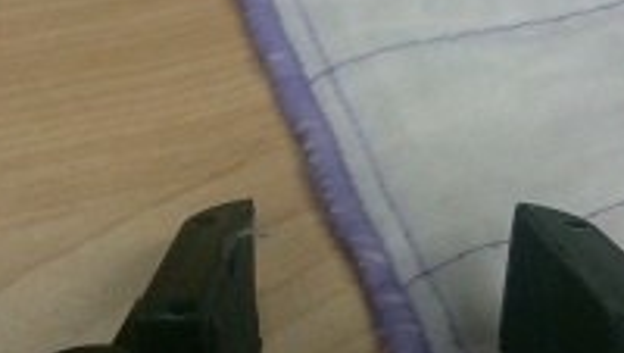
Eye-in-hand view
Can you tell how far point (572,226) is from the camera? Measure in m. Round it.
0.09 metres
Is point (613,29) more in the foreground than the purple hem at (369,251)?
nope
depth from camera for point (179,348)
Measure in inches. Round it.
3 inches
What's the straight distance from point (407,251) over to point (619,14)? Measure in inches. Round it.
3 inches
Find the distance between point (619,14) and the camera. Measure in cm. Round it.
15 centimetres
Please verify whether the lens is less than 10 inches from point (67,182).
yep
